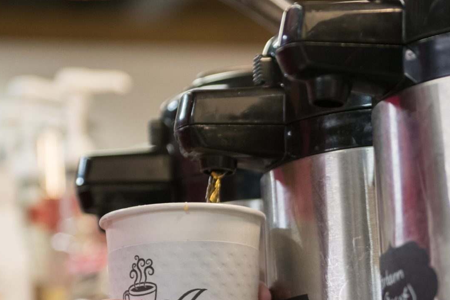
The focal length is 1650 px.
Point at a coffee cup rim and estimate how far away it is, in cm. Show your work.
Pixel: (182, 208)
Opposite edges: (100, 219), (264, 213)
Size in pixels = sqrt((264 - 100)^2 + (219 - 213)^2) = 164 px
Real size: about 9.4 cm
Distance = focal length * real size / size in pixels = 1650 * 9.4 / 164 = 94.6 cm
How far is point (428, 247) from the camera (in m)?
0.854
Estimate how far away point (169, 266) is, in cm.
94.2
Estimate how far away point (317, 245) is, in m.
0.976
